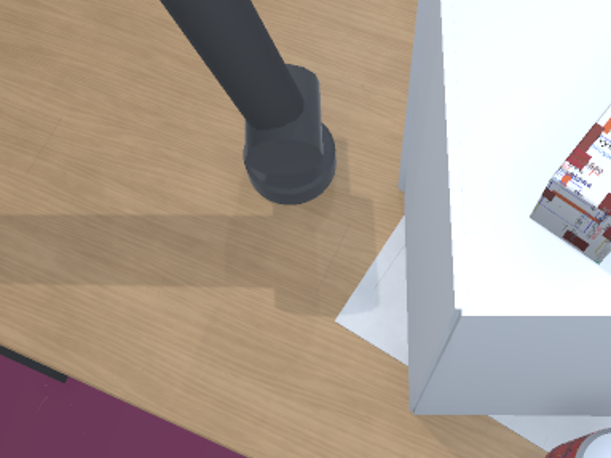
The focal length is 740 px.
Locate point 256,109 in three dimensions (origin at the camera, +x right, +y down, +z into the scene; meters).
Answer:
(-0.042, -0.100, 0.625)

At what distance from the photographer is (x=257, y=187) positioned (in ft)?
2.478

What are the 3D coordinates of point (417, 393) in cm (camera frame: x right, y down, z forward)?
(9.0, 13.3, 58.8)

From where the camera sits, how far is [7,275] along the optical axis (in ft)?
2.497

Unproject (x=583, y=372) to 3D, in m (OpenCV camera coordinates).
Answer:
(0.181, 0.094, 0.475)

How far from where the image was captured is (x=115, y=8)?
87.7 cm

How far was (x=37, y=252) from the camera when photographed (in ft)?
2.520

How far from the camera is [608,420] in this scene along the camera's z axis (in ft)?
2.175

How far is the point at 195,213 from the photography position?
772 mm

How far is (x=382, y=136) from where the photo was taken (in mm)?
789

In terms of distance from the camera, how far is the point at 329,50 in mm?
834

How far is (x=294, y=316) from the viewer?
723 millimetres
